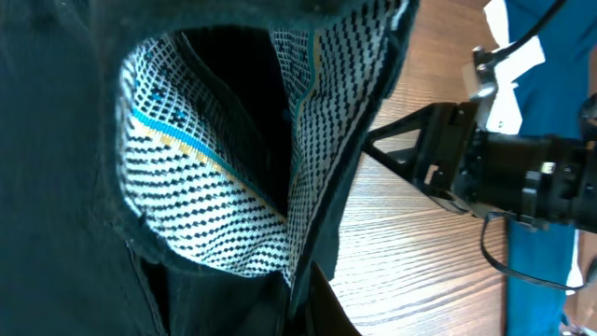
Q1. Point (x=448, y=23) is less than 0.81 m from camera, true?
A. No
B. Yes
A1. B

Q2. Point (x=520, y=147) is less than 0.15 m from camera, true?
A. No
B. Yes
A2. A

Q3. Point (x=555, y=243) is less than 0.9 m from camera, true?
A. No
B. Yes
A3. B

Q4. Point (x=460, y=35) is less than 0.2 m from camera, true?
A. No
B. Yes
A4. A

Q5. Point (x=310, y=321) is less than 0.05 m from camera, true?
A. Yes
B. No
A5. B

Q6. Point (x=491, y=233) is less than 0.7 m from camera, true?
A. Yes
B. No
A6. A

